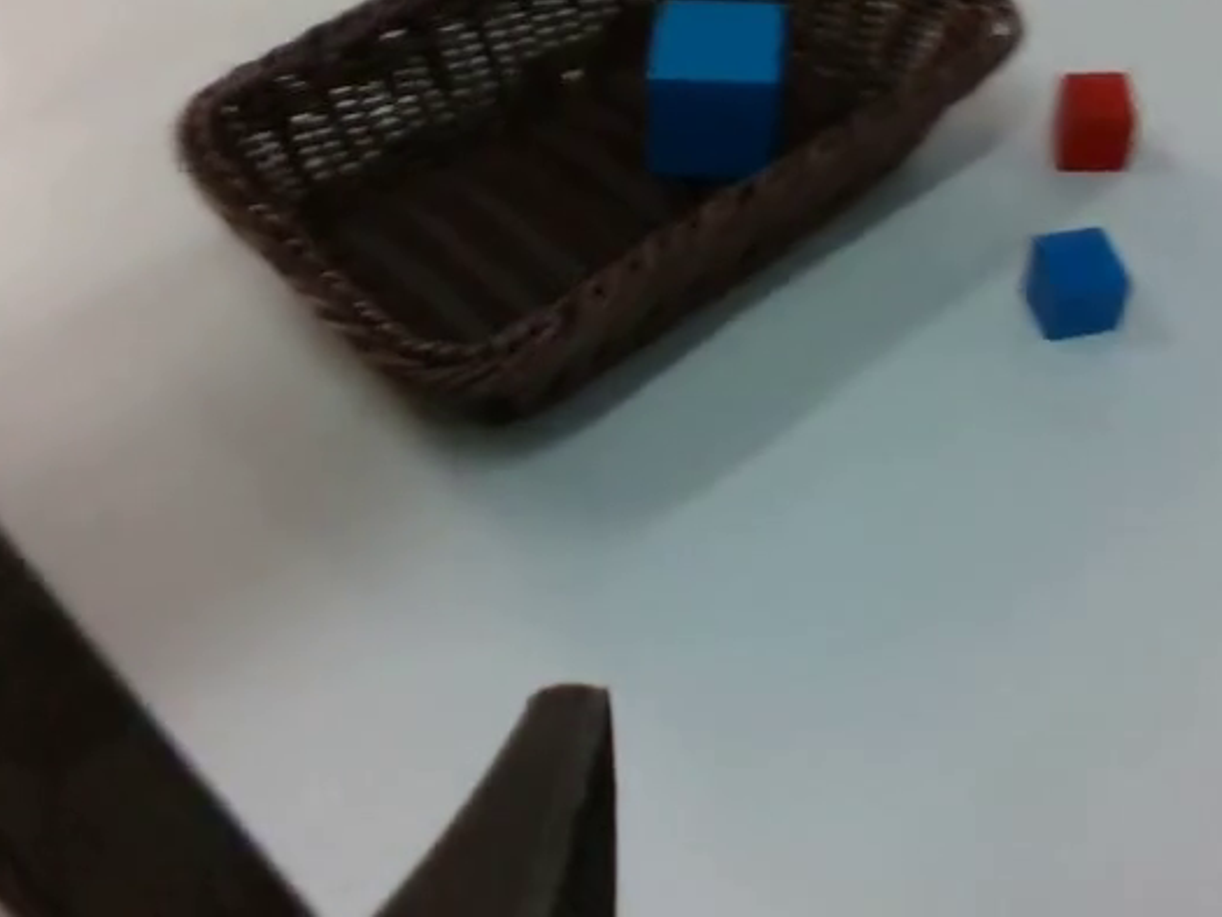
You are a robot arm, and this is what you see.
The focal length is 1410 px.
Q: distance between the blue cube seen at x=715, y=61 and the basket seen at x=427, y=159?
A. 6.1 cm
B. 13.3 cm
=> B
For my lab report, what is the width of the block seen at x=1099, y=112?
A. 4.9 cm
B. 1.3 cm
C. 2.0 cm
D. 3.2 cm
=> D
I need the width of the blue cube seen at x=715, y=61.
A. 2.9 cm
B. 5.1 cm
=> B
